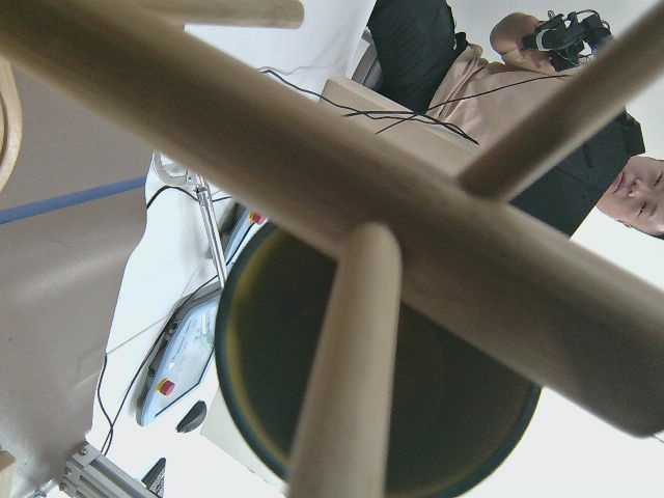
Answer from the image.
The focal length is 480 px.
1. Depth reading at the point at [54, 252]?
Looks like 37.1 centimeters.
2. Depth check: which is nearer the camera, the point at [459, 56] or the point at [280, 204]?
The point at [280, 204] is closer to the camera.
3. How much distance separates the camera from the point at [174, 107]?
I'd say 9.6 centimeters.
4. Depth check: which is nearer the camera, the point at [596, 83] or the point at [42, 411]?
It's the point at [596, 83].
5. The point at [191, 410] — depth?
Depth: 134.9 centimeters.
